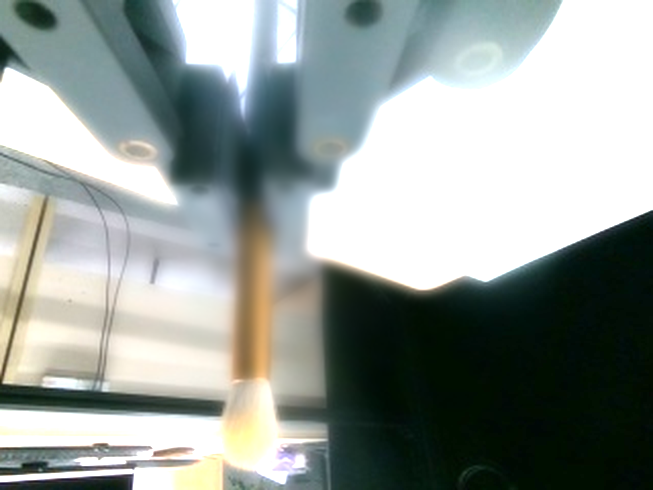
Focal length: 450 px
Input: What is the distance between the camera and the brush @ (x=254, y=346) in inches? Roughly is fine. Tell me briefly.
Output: Somewhere near 3 inches.
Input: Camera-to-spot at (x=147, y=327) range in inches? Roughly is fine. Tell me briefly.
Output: That's 56 inches.
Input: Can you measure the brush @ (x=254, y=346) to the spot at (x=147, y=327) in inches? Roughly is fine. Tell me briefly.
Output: 58 inches
